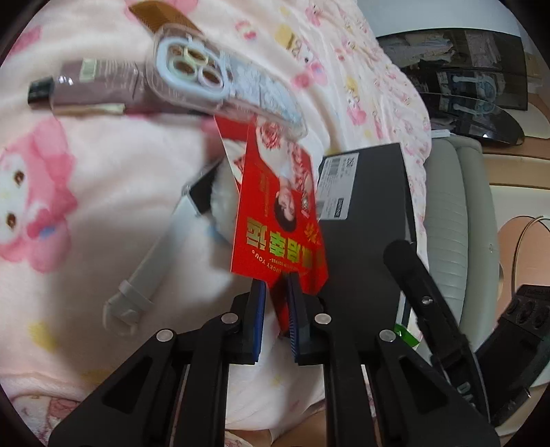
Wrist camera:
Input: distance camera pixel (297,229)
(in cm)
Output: I'd say 14.0 cm.
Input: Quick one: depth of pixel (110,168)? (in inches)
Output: 3.2 in or so.
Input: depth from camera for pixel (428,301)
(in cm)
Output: It's roughly 8.2 cm from the lens.
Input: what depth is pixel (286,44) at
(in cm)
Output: Around 18.3 cm.
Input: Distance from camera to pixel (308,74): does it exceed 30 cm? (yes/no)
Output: no
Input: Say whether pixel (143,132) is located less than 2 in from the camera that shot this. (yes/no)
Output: no
